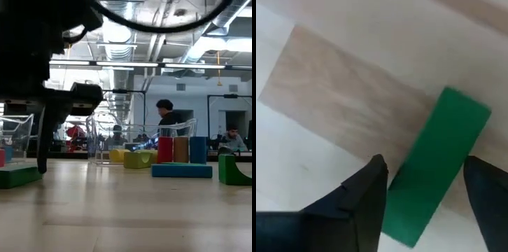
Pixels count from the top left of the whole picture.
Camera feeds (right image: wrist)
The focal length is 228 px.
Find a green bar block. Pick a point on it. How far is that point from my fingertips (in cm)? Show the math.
Where the fingertips would meet: pixel (425, 168), depth ≈ 11.0 cm
Green bar block: pixel (439, 166), depth ≈ 10.3 cm
Forward = object depth - fingertip depth = 10.3 - 11.0 = -0.7 cm
Right of the fingertips ≈ 0.6 cm
Down from the fingertips ≈ -0.2 cm
Distance = sqrt(forward^2 + right^2 + down^2) = sqrt((-0.7)^2 + 0.6^2 + (-0.2)^2) = 0.9 cm
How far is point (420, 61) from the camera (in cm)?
11.5
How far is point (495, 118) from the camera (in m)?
0.114
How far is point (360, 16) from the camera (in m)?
0.116
